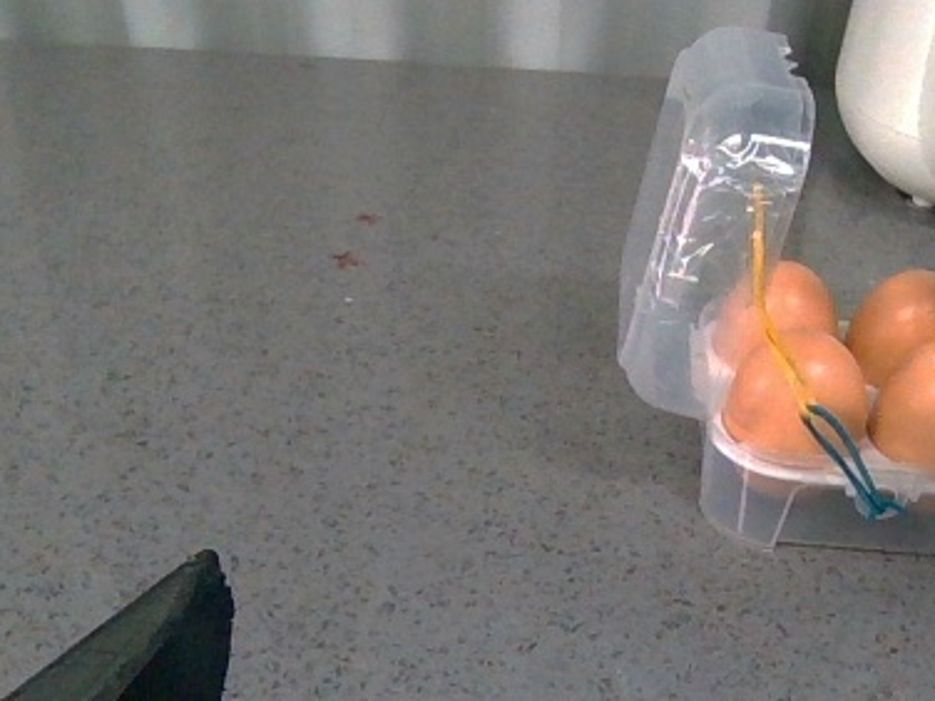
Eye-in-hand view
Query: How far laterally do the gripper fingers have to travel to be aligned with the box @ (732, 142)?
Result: 0.039 meters right
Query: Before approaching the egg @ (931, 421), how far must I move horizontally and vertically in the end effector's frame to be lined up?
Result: 0.105 meters right; 0.086 meters down
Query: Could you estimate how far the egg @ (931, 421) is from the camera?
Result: approx. 0.291 meters
